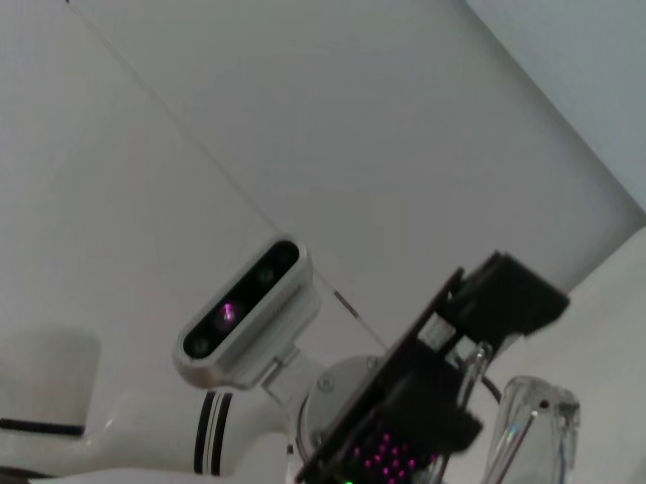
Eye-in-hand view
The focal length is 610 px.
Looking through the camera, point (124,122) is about 0.69 m away.
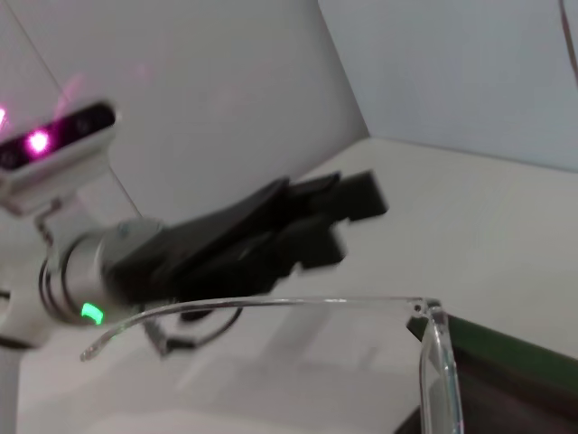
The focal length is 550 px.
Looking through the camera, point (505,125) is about 0.58 m away.
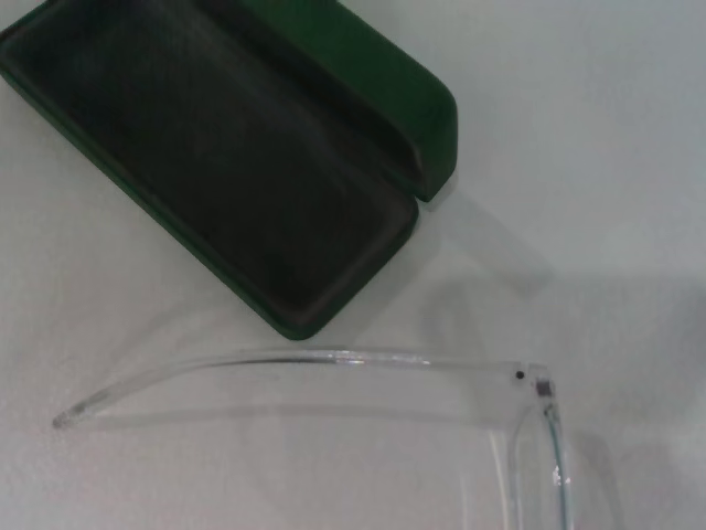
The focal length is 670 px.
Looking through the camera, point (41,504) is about 0.22 m away.
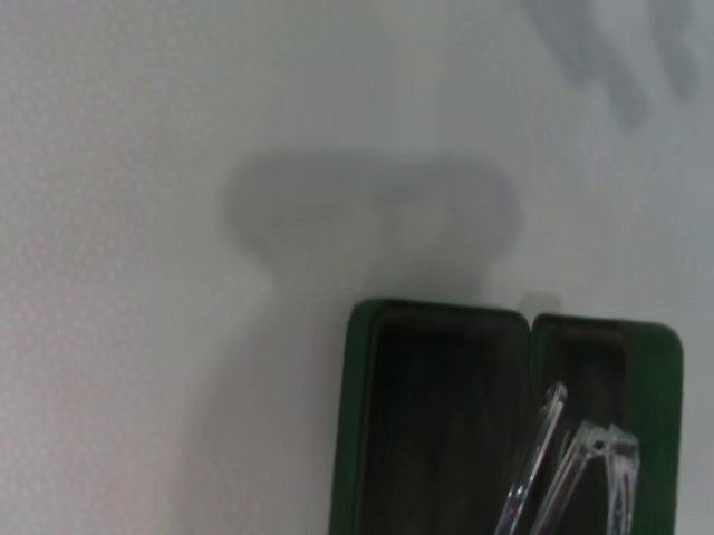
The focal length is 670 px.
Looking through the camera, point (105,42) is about 0.19 m away.
